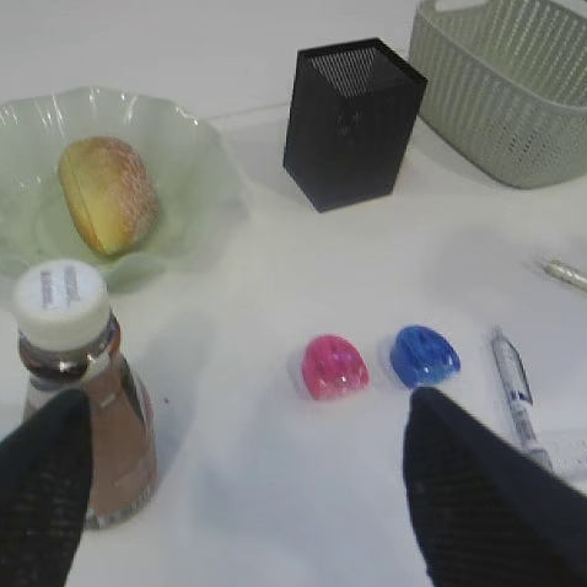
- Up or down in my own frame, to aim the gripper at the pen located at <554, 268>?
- Down.
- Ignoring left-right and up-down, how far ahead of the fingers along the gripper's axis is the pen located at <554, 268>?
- 33.3 centimetres.
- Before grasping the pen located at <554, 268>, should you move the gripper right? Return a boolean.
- True
